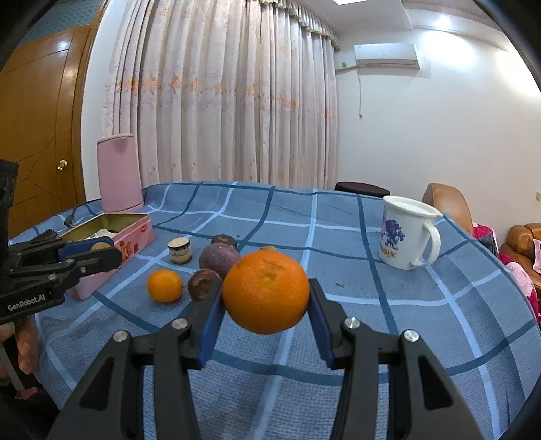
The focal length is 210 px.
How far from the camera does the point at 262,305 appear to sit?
8.9 centimetres

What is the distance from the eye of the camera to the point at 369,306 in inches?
7.70

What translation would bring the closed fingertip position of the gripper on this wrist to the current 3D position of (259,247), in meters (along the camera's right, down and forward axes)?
(-0.009, -0.011, 0.194)

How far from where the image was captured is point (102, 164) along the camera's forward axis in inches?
16.49

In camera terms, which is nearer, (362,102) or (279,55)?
(279,55)

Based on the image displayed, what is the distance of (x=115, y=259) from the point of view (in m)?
0.136

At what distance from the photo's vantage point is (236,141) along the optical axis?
146.0 cm

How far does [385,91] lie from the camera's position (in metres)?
1.712

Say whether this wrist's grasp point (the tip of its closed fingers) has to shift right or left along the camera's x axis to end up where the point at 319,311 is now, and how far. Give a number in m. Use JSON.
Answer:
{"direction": "right", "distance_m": 0.023}

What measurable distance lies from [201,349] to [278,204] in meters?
0.415

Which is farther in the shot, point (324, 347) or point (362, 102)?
point (362, 102)

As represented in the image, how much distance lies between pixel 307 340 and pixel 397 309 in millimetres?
115

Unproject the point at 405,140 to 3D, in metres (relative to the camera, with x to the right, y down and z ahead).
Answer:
(1.618, -1.036, 1.788)

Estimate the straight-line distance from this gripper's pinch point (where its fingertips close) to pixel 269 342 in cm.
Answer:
6.5

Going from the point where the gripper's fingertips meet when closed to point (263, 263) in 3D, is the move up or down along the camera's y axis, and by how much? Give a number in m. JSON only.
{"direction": "up", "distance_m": 0.021}

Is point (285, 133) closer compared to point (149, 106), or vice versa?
point (149, 106)

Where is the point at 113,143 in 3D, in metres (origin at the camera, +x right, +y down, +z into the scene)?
(-0.400, -0.234, 0.404)

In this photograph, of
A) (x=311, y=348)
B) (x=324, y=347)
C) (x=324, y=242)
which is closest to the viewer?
(x=324, y=347)

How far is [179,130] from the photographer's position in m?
1.085

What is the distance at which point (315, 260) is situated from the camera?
0.286 meters

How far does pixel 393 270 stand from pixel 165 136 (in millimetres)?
1297

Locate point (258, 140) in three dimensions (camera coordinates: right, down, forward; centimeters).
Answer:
(-4.6, -73.8, 156.6)

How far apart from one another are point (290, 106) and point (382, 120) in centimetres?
118.8

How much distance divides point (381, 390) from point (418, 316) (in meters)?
0.112

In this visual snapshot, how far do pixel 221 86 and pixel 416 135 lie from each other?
2.071 m

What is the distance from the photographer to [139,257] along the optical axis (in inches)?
11.07

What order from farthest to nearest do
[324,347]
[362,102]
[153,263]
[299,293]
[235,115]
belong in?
[362,102] > [235,115] > [153,263] > [299,293] > [324,347]
